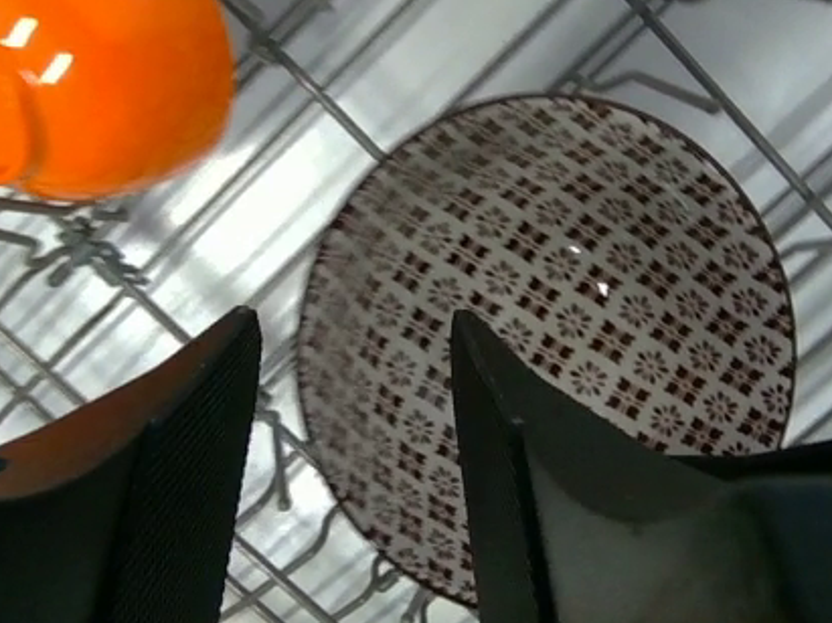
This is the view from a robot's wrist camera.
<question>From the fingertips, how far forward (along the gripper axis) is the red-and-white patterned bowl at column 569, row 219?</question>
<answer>5.7 centimeters.</answer>
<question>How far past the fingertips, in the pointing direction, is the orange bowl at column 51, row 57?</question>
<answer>8.6 centimeters.</answer>
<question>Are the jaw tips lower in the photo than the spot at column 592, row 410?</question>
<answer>No.</answer>
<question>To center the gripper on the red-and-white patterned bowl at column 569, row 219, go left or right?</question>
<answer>Right.</answer>
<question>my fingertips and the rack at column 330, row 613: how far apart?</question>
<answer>26.7 centimeters.</answer>
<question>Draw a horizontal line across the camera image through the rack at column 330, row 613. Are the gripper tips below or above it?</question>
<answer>Above.</answer>
